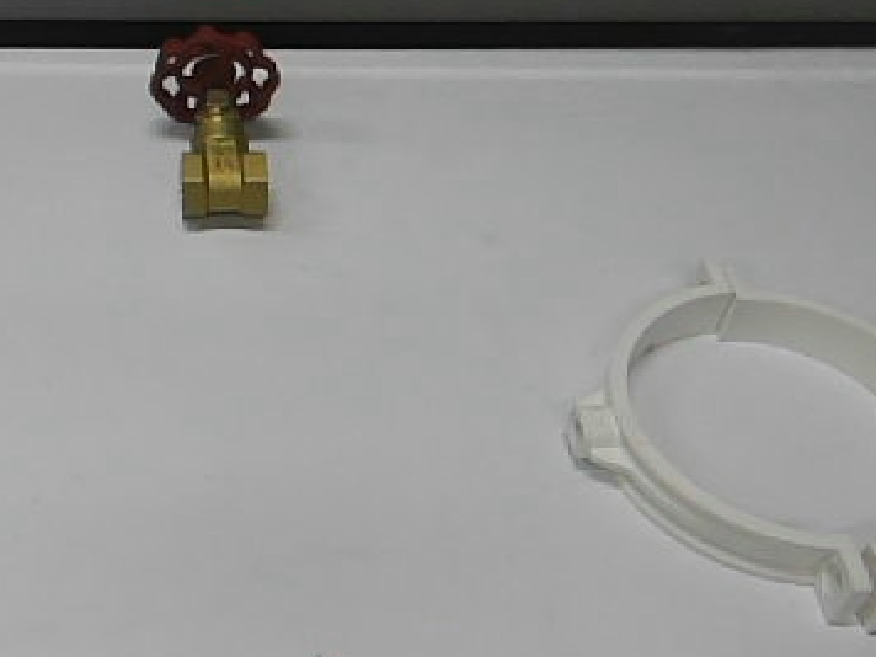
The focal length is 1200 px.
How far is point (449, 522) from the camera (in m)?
0.399
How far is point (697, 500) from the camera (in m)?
0.390
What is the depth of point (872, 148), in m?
0.536
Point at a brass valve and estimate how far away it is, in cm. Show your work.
Location: (217, 79)
Edge pixels: (214, 30), (214, 212)
Size in the image = 212 - 30 = 182 px
Real size ≈ 7.2 cm
Distance from the camera = focal length × real size / size in the image = 1200 × 7.2 / 182 = 47.5 cm
